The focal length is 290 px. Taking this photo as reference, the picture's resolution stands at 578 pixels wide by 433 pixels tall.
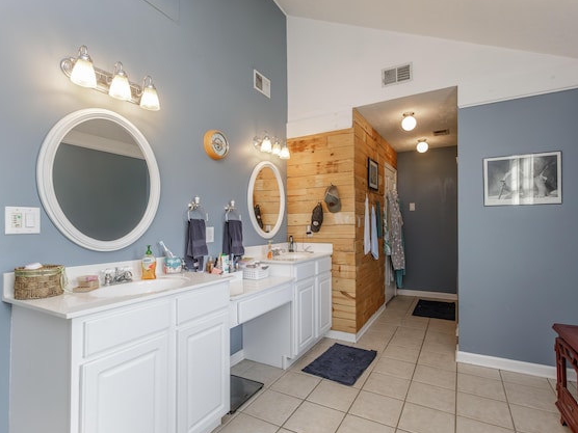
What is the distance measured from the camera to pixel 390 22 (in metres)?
2.76

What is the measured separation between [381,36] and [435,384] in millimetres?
3259

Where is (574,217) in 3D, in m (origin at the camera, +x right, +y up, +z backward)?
(2.24, -0.01, -2.25)

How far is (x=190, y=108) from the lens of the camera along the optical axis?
7.59 feet

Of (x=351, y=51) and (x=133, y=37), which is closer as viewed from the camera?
(x=133, y=37)

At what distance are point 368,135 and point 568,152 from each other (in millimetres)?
1877

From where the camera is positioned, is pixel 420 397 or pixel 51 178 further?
pixel 420 397

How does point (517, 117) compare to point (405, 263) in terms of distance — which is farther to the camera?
point (405, 263)

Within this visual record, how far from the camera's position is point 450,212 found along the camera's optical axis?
4699mm

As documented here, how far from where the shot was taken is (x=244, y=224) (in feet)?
9.38

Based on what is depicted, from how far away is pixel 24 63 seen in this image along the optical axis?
1.47m

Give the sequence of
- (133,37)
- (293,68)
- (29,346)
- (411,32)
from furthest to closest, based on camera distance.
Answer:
(293,68) → (411,32) → (133,37) → (29,346)

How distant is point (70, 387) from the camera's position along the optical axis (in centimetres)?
115

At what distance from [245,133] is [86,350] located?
2.19 meters

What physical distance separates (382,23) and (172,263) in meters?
2.91

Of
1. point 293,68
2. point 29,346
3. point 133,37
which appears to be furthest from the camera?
point 293,68

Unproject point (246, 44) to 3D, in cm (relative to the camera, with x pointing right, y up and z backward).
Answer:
(-41, 171, -293)

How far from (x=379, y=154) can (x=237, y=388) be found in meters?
3.30

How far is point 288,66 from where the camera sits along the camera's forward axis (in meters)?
3.58

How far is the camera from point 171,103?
7.11 feet

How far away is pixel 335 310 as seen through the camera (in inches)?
127

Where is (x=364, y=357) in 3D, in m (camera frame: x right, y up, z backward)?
(0.71, -1.32, -2.73)

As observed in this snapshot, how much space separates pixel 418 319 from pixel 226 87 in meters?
3.53
